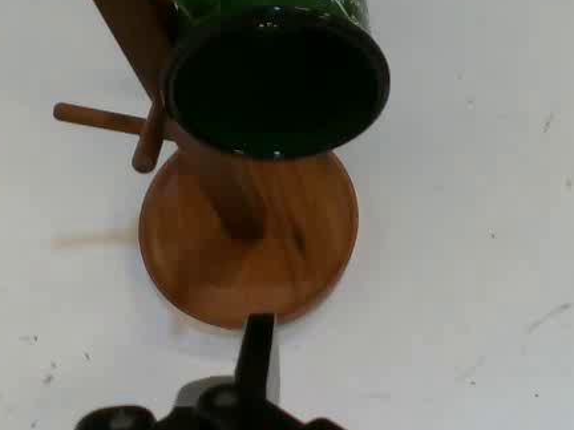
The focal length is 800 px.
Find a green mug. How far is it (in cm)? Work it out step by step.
Position in the image: (274, 73)
Opposite edges: (179, 32), (366, 7)
Span in pixels = sqrt((366 - 179)^2 + (32 - 7)^2) = 189 px
Real span: about 7.4 cm
Distance = focal length * real span / span in pixels = 800 * 7.4 / 189 = 31.3 cm
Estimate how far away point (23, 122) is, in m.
0.62
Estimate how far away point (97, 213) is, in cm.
57.4
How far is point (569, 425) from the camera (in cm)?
46.4
